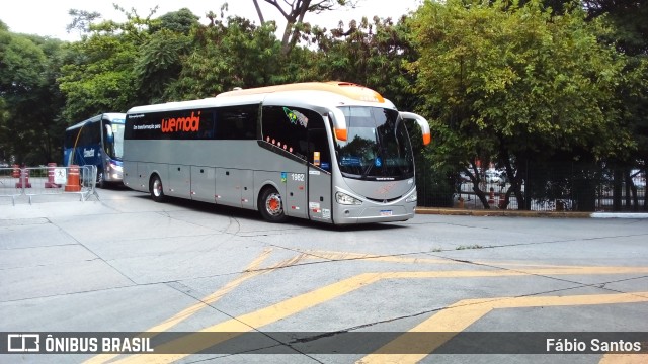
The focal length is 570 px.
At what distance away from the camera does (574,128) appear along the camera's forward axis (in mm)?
17734

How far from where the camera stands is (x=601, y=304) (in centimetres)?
671

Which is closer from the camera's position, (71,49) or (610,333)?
(610,333)

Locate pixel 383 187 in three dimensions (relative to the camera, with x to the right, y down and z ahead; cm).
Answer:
(140, 13, 1349)

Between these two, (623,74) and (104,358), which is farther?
(623,74)

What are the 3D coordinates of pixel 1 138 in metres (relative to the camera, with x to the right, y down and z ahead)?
(-32.17, -4.39, 56.78)

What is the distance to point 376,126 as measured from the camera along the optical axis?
13.6 meters

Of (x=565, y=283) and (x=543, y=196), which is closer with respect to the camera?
(x=565, y=283)

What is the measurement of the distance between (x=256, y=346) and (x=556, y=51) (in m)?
15.6

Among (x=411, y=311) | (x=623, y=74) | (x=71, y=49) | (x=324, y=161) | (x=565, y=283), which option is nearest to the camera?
(x=411, y=311)

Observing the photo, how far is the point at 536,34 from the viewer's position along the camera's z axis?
17.6 m

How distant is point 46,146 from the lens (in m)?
58.0

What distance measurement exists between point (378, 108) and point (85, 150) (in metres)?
20.1

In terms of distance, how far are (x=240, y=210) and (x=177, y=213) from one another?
2170mm

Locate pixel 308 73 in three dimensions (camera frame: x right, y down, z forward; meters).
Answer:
(-0.64, -4.44, 23.20)

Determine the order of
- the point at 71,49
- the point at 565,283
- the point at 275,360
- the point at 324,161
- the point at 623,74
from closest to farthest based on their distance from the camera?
the point at 275,360, the point at 565,283, the point at 324,161, the point at 623,74, the point at 71,49

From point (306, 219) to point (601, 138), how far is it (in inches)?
416

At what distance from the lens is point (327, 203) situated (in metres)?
13.3

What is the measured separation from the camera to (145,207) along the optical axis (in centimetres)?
1855

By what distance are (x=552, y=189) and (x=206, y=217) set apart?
464 inches

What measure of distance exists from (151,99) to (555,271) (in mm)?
25813

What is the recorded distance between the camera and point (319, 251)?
10539 millimetres

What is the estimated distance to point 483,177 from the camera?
20594mm
